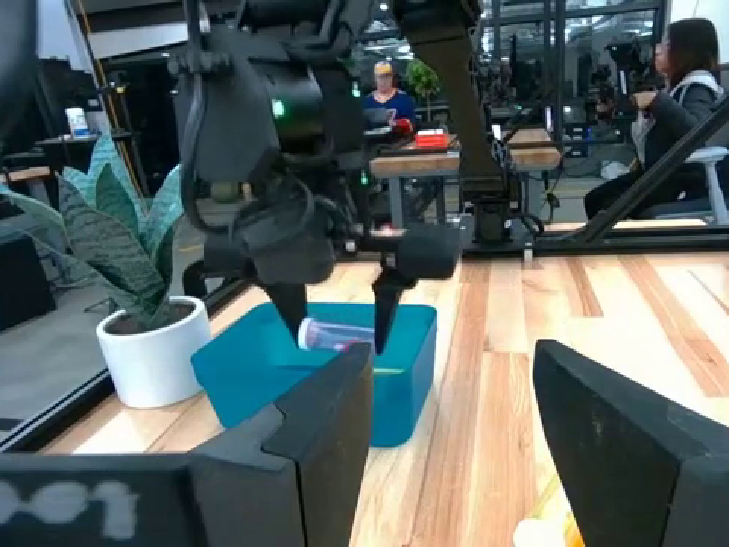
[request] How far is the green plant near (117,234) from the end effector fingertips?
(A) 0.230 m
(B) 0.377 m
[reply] (B) 0.377 m
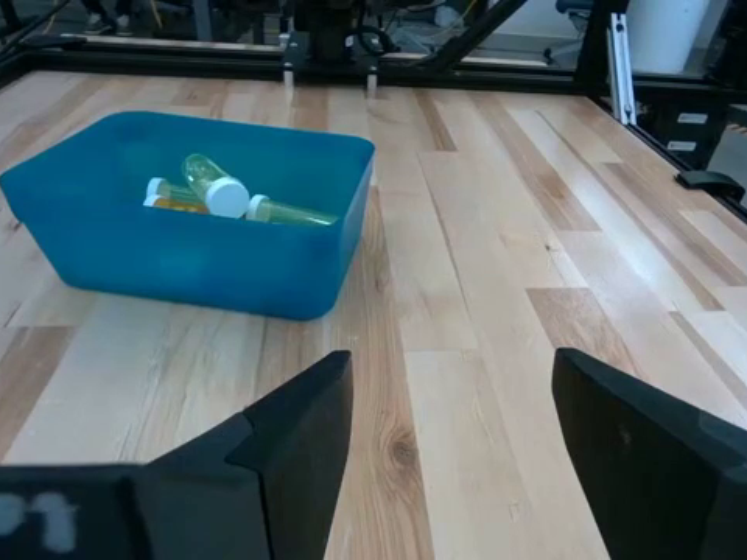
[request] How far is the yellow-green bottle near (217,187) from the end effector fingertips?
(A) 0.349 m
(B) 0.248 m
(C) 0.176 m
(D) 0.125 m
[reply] (B) 0.248 m
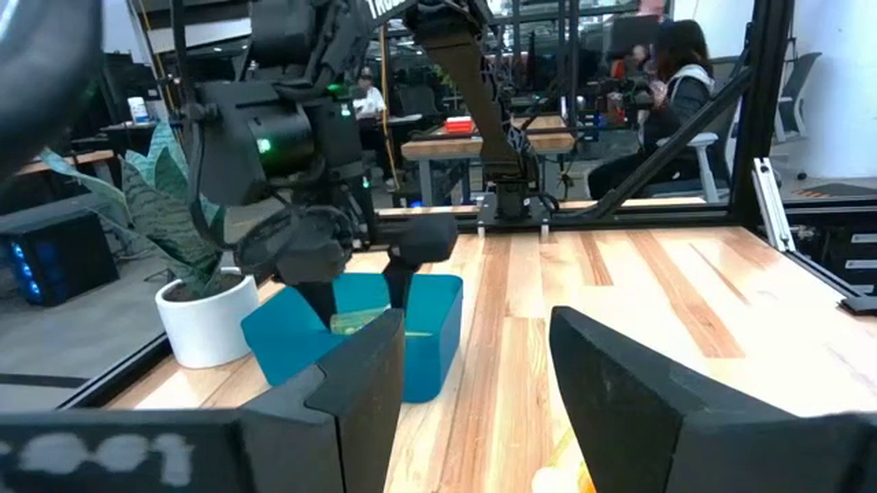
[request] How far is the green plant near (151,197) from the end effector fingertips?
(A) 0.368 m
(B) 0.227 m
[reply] (A) 0.368 m
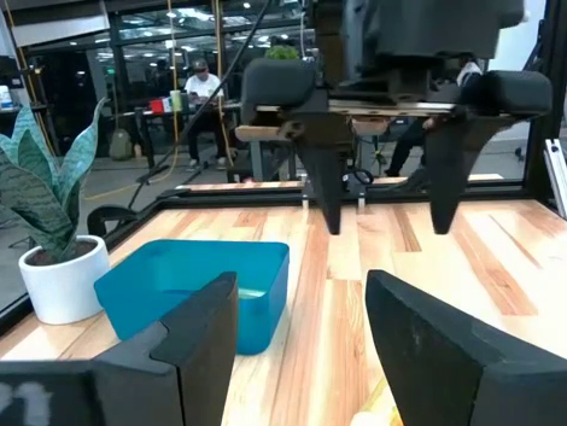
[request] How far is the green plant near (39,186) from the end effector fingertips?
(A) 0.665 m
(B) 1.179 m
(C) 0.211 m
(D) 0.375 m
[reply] (D) 0.375 m
